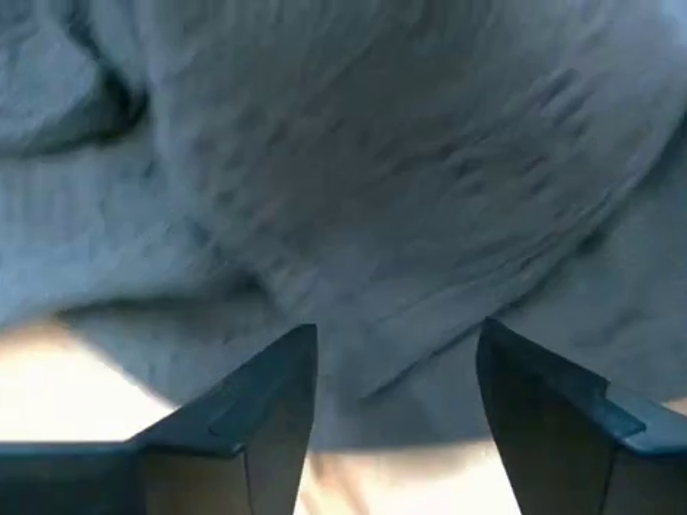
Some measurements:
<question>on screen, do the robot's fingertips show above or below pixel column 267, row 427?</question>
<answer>Above</answer>
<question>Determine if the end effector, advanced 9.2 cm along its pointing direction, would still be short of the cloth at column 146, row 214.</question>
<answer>Nope</answer>
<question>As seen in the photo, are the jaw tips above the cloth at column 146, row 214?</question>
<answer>Nope</answer>
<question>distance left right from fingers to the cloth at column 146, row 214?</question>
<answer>Left 7.2 cm</answer>
